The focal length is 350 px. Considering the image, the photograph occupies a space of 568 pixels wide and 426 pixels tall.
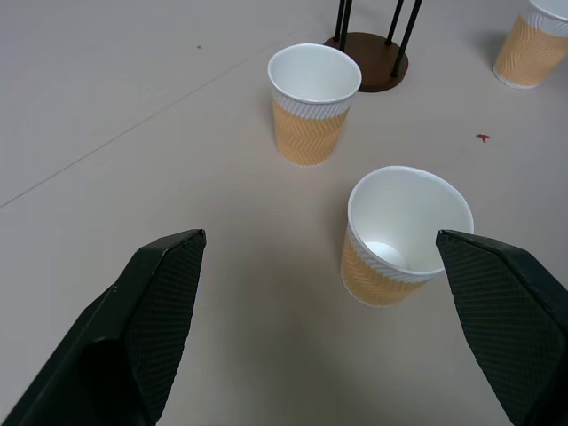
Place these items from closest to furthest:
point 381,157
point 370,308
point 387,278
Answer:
1. point 387,278
2. point 370,308
3. point 381,157

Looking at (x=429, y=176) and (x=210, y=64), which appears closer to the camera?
(x=429, y=176)

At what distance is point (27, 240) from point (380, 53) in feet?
1.372

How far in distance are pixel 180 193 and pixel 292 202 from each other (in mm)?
102

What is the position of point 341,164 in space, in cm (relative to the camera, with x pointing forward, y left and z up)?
(33.4, -5.4, 4.8)

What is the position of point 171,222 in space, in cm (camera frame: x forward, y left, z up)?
(29.9, 9.6, -0.7)

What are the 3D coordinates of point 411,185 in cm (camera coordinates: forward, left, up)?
(23.0, -8.4, 2.0)

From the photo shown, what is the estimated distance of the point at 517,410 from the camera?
69 mm

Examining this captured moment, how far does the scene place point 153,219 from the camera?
30.2 centimetres

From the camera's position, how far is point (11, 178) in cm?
33.0

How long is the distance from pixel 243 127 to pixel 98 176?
5.85 inches

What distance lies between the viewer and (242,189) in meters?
0.319

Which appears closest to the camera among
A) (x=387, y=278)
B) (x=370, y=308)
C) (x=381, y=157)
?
(x=387, y=278)

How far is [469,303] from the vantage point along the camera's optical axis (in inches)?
3.45

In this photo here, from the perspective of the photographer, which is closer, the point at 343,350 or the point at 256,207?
the point at 343,350

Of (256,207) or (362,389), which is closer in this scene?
(362,389)

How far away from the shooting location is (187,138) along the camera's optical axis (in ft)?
1.165

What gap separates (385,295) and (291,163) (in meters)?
0.157

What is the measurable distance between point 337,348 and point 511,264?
188 millimetres

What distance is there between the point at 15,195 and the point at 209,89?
220mm

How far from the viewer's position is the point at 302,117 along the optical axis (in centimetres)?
27.3

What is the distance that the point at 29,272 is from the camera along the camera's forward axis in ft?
0.916

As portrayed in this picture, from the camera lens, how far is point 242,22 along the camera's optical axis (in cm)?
46.5
